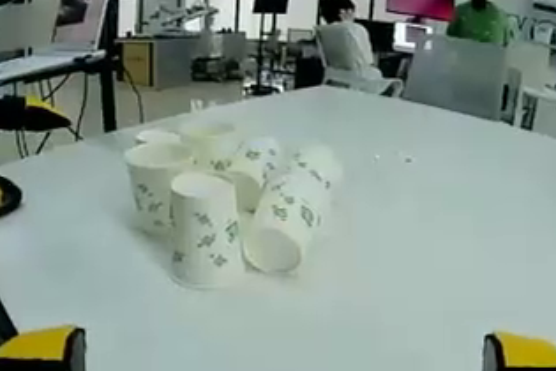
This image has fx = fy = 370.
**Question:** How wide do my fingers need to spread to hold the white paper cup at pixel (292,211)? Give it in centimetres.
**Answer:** 5.6 centimetres, roughly.

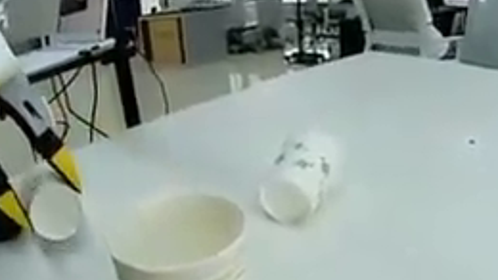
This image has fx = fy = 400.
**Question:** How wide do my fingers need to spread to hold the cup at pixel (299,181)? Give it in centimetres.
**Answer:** 5.9 centimetres, roughly.

